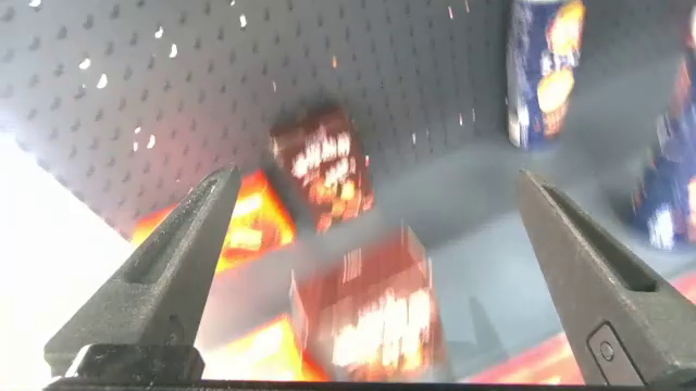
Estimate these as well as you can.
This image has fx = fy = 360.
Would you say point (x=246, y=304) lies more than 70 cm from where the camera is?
no
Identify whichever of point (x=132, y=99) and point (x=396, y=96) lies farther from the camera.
point (x=396, y=96)
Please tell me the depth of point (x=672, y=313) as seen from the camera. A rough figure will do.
approx. 7 cm
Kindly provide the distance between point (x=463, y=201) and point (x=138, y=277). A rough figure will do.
approx. 43 cm
